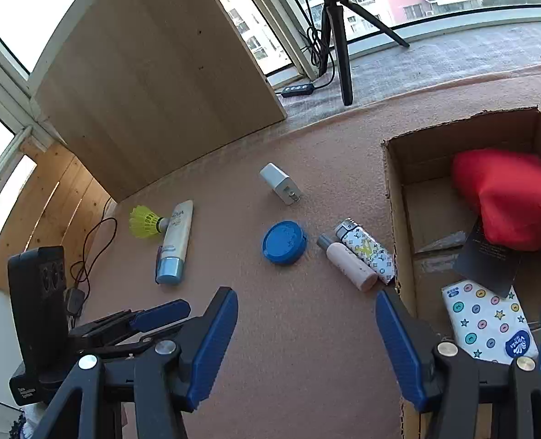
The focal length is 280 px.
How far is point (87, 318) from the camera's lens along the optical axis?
51.1 cm

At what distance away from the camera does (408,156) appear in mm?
232

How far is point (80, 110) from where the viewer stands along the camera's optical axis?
1.684ft

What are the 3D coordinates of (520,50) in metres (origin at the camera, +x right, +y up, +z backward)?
(0.394, 0.284, -0.256)

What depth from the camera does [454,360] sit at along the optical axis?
61 millimetres

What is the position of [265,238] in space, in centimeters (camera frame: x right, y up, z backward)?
(-0.5, -2.1, -31.8)

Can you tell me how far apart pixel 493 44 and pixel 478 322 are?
0.468 m

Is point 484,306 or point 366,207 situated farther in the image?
point 366,207

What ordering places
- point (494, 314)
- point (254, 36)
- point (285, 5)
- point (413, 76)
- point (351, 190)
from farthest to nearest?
point (254, 36)
point (285, 5)
point (413, 76)
point (351, 190)
point (494, 314)

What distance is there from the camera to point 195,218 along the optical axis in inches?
17.46

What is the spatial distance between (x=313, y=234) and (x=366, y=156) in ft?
0.374

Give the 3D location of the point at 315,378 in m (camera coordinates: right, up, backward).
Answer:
(0.036, -0.138, -0.215)

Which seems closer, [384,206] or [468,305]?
[468,305]

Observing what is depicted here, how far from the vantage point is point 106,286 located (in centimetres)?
52.0

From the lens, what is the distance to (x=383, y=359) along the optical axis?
19.3cm

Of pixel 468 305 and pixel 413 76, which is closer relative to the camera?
pixel 468 305

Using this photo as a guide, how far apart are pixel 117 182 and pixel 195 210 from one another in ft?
1.180

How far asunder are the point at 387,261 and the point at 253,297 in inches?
5.86

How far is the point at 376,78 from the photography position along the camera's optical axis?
395 millimetres

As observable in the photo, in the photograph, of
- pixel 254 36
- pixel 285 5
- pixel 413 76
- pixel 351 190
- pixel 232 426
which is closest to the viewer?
pixel 232 426

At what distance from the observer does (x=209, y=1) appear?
32.9 cm

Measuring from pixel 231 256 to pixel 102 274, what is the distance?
40.9cm

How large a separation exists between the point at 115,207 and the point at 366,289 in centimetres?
73.6
